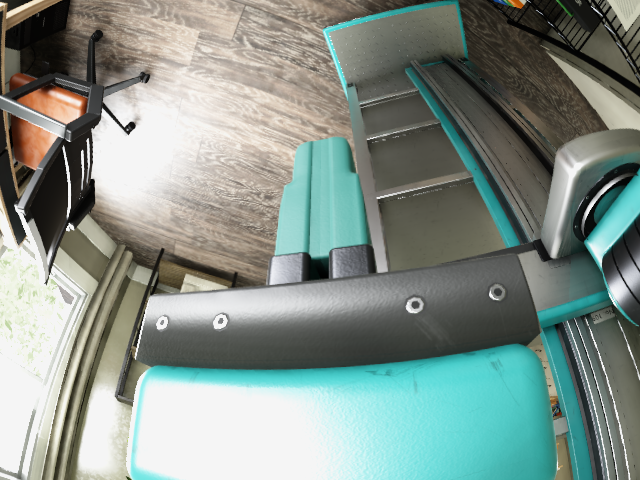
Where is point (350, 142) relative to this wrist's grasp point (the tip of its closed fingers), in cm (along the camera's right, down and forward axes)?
(15.1, -47.1, 144.7)

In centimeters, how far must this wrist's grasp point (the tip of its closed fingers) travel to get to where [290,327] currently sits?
7.8

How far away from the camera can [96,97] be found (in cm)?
87.9

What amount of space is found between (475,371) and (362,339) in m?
0.023

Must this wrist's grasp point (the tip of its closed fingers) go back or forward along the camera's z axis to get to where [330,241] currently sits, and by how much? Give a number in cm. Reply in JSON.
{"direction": "back", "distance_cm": 4.5}

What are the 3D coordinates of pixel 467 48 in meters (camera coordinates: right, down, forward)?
(0.669, -0.868, 1.162)

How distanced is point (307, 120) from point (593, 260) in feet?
4.530

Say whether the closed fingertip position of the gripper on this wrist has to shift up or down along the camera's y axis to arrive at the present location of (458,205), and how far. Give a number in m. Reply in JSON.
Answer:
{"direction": "up", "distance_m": 0.052}

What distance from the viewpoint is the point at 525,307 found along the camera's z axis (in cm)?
5.5

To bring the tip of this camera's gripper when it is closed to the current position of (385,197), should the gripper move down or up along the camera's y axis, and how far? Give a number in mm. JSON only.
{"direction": "up", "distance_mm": 65}

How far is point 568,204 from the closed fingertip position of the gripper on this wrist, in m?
0.329

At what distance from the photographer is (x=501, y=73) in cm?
122.5

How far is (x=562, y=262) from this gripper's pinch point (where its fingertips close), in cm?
41.0

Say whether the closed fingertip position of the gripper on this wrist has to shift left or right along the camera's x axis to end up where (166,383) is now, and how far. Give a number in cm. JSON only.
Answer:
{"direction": "left", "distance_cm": 4.0}

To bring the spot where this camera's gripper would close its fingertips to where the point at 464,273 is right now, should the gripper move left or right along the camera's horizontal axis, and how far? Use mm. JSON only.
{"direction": "right", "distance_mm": 26}

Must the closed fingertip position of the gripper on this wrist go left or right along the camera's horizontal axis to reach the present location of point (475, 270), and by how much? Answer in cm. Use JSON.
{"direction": "right", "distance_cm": 2.8}

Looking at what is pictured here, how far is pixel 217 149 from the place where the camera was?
1.611 metres

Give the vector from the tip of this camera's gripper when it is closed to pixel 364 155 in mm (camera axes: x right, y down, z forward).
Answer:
(111, -193, 676)

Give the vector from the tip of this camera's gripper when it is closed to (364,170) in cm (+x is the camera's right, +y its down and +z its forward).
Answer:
(10.3, -14.3, 63.1)

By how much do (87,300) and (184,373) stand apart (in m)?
2.402
